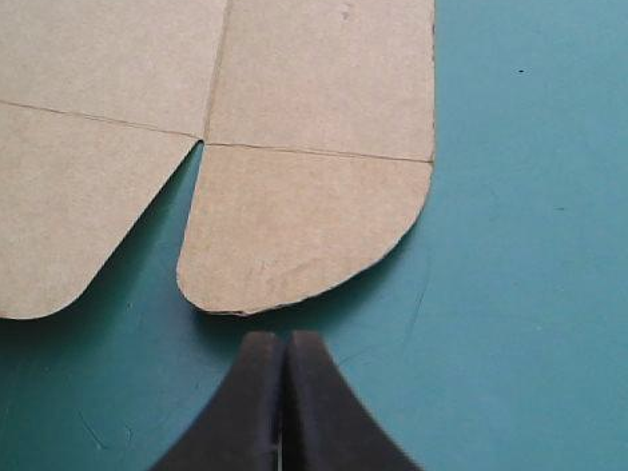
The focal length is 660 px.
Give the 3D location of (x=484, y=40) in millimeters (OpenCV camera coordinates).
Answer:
(78, -90, 306)

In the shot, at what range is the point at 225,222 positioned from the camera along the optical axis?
0.255 metres

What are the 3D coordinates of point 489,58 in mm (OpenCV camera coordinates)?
(79, -80, 302)

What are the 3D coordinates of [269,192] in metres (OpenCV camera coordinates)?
(-0.018, -0.017, 0.262)

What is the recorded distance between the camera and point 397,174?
269 millimetres

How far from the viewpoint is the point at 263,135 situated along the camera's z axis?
0.905 ft

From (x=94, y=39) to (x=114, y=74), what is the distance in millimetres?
23

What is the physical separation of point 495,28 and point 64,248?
214 mm

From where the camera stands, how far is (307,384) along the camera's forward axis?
3.87 inches

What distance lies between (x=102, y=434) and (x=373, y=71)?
7.29 inches

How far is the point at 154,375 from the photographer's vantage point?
0.759 ft

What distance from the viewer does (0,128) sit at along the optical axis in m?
0.266

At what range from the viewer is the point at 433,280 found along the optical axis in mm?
252

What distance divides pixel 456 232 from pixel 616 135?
3.35 inches

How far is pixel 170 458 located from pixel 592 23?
0.303 m

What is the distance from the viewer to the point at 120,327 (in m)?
0.238

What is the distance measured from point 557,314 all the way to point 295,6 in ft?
0.587

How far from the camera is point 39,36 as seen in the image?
29.1cm
